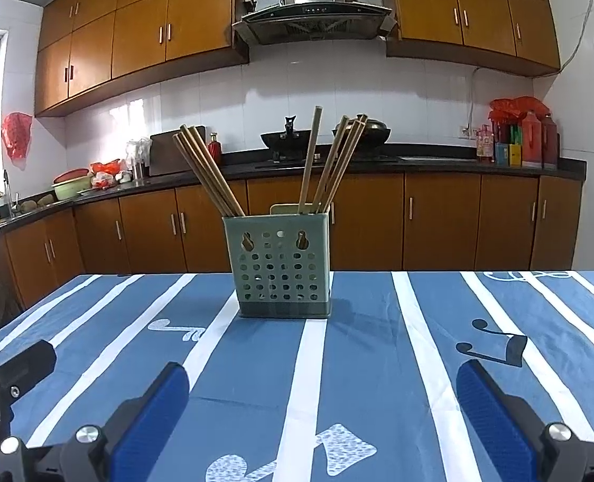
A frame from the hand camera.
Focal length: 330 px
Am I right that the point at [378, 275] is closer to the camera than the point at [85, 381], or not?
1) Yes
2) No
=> 2)
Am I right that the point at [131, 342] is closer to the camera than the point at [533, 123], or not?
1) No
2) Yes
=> 2)
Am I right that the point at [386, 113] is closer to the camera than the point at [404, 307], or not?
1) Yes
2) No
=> 2)
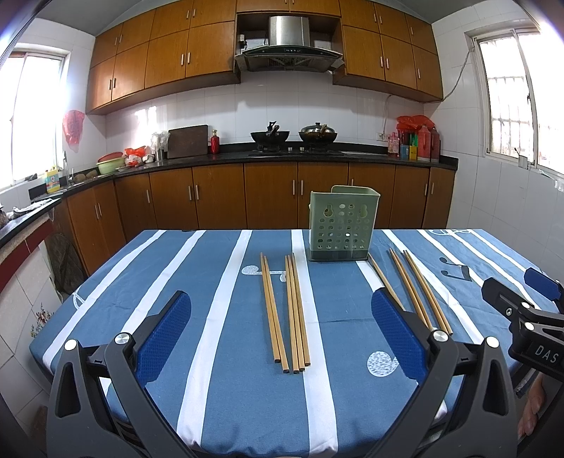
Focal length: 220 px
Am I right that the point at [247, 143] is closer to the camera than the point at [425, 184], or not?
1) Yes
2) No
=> 2)
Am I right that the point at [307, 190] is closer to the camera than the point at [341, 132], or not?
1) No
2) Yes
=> 2)
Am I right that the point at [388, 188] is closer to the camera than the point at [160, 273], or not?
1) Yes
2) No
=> 2)
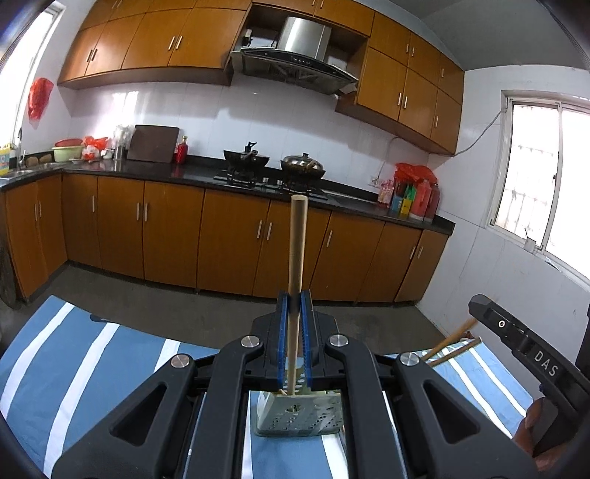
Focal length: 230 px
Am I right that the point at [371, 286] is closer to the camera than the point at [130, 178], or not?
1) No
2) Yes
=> 1)
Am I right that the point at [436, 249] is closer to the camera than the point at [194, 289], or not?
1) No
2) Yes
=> 1)
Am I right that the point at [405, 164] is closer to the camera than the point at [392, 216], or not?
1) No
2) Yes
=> 1)
